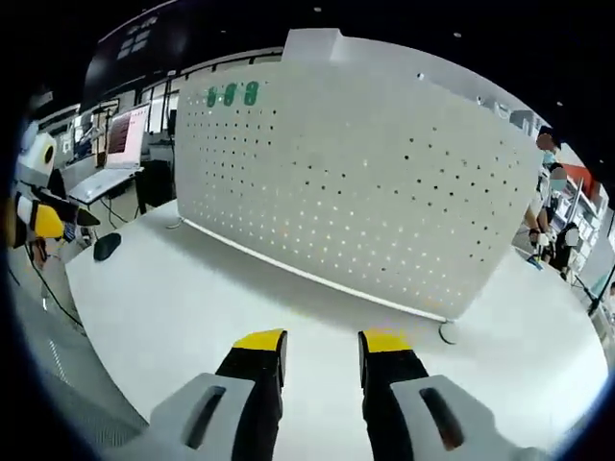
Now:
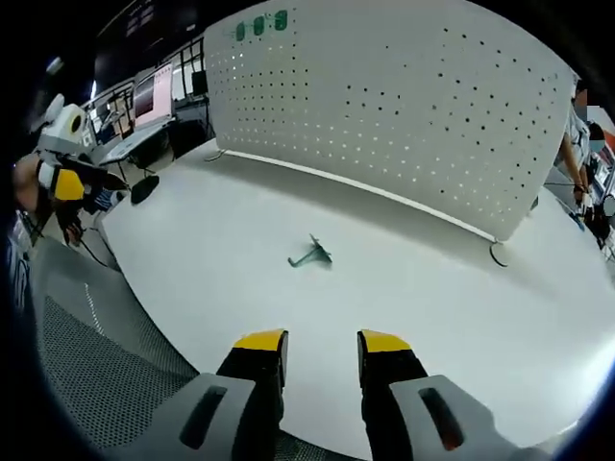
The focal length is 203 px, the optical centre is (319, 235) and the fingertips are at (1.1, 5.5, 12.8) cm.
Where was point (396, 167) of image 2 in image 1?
[351, 252]
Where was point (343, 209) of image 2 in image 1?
[290, 300]
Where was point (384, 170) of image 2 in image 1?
[339, 254]
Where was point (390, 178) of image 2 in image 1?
[344, 263]
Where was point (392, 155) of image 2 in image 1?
[347, 240]
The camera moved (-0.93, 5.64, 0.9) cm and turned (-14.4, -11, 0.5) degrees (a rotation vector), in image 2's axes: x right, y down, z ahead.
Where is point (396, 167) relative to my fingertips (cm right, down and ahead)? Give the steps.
In image 1: (351, 252)
Lens distortion: too large to triangulate
Estimated depth ≈ 30.3 cm
Right of the camera ≈ 12.6 cm
Down from the camera ≈ -11.2 cm
Offset = (right, down, depth) - fingertips = (12.6, -11.2, 30.3) - (1.1, 5.5, 12.8) = (11.5, -16.7, 17.5) cm
Would the fingertips close on that exact spot? no
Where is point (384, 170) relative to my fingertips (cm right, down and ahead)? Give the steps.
In image 1: (339, 254)
Lens distortion: too large to triangulate
Estimated depth ≈ 31.6 cm
Right of the camera ≈ 10.9 cm
Down from the camera ≈ -10.9 cm
Offset = (right, down, depth) - fingertips = (10.9, -10.9, 31.6) - (1.1, 5.5, 12.8) = (9.8, -16.4, 18.8) cm
Would the fingertips close on that exact spot? no
